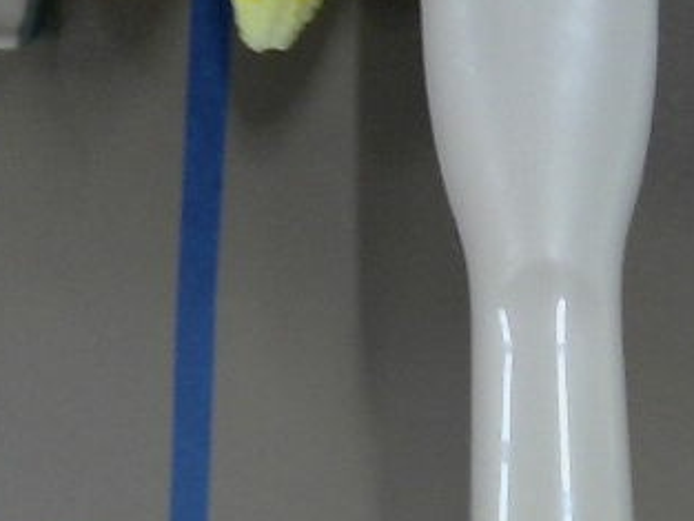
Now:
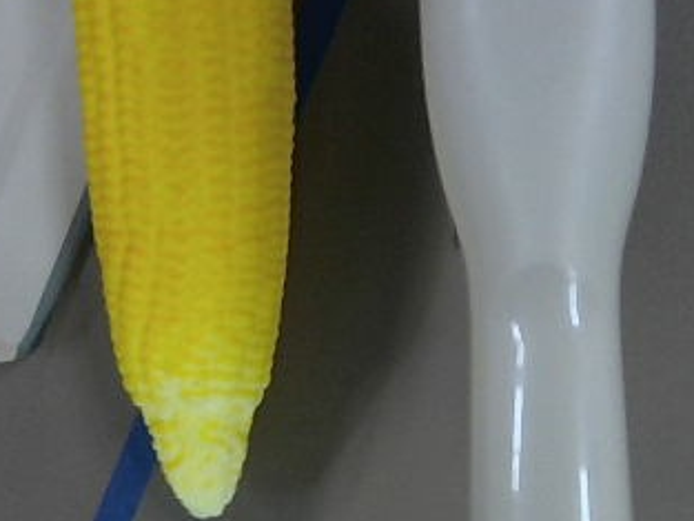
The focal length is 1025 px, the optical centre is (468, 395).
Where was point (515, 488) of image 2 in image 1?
moved
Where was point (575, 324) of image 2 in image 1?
moved
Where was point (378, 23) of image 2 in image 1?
out of view
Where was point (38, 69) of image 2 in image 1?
out of view
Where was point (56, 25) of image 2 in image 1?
out of view
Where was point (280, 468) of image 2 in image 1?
[363, 75]
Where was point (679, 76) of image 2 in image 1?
out of view
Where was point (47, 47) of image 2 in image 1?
out of view
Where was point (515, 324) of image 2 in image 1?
moved
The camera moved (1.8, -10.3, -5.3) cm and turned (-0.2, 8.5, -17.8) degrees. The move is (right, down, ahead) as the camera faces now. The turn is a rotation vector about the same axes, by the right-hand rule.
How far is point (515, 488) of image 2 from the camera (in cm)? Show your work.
In image 1: it moved, so can't triangulate
Depth ≈ 14.5 cm
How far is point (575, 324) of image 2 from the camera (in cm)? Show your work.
In image 1: it moved, so can't triangulate
Depth ≈ 15.0 cm
